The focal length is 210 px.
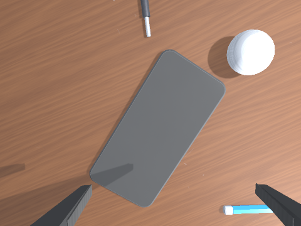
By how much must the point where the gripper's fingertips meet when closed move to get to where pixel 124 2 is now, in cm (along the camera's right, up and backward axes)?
(-3.6, 14.3, -9.3)

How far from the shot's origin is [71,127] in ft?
0.709

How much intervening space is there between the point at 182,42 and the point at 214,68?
1.66 inches

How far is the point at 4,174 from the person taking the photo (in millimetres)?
223

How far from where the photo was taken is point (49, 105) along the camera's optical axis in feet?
0.697

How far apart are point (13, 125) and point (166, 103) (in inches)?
6.17

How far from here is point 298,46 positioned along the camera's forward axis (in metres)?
0.205

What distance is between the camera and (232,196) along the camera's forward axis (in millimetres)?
231

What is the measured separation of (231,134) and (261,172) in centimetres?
5.7

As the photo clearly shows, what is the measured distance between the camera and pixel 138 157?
0.700 feet

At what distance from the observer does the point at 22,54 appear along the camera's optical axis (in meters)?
0.204

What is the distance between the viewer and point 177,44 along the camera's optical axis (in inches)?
8.04

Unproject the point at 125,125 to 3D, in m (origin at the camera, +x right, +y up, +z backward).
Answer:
(-0.024, -0.013, -0.208)

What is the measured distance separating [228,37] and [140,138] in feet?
0.437

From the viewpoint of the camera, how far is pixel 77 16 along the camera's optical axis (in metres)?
0.199

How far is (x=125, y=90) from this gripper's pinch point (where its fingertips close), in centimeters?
12.8

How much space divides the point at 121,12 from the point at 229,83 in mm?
126

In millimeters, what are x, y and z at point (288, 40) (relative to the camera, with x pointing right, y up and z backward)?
(139, 72, -205)

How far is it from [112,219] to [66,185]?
2.50 inches

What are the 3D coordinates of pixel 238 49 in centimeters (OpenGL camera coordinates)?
(7.5, 5.4, -17.4)
